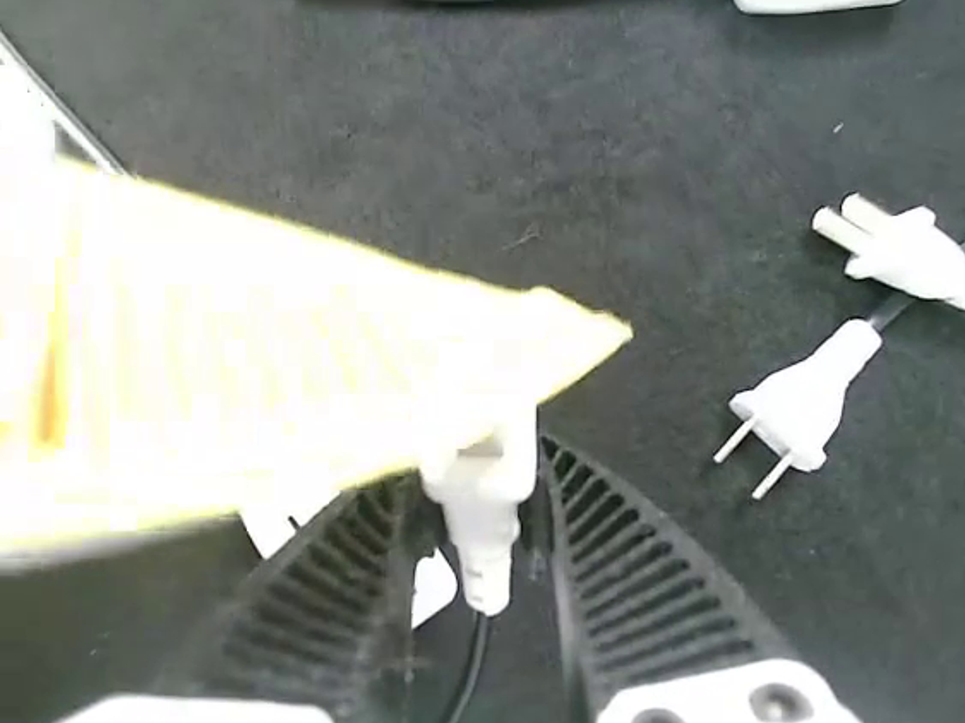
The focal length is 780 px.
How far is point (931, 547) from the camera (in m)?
0.198
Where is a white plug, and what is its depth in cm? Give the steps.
Pixel: (900, 250)
Edges: (907, 291), (931, 213)
Size in the image = √((931 − 907)² + (291 − 213)²) = 82 px
Physical size ≈ 2.0 cm
Distance from the camera = focal length × physical size / size in the image = 780 × 2.0 / 82 = 19.0 cm
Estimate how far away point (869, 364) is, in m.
0.200
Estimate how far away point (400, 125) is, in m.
0.190
